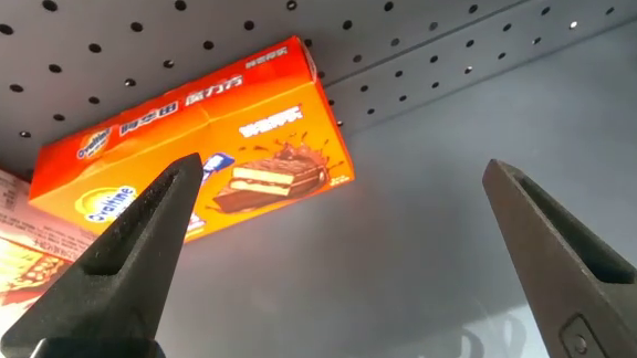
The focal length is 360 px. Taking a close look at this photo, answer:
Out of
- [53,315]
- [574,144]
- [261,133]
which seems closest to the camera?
[53,315]

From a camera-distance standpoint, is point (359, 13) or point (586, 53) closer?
point (359, 13)

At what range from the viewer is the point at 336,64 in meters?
0.224

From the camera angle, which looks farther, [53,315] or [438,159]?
[438,159]

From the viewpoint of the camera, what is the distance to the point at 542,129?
0.782ft

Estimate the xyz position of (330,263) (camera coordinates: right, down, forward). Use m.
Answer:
(0.008, 0.055, 0.235)

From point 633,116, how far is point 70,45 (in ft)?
1.054

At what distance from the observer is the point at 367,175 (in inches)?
10.16

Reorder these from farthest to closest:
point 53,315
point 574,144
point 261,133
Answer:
point 574,144
point 261,133
point 53,315

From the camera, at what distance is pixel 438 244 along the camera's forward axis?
0.222 meters

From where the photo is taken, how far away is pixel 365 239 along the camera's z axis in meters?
0.236

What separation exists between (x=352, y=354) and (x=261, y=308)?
65 mm

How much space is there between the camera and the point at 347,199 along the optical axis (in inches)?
9.97

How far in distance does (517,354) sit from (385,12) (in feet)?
0.639

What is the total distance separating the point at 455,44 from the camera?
0.767ft

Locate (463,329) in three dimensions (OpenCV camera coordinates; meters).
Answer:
(0.080, 0.083, 0.196)

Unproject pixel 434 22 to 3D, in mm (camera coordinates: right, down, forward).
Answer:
(69, -93, 217)

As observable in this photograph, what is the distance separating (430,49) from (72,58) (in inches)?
7.95

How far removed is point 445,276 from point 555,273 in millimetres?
130

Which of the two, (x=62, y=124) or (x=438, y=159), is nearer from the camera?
(x=62, y=124)

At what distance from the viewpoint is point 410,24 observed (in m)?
0.214

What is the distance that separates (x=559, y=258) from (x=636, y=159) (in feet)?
0.607

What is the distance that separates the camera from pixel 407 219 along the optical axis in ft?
0.771
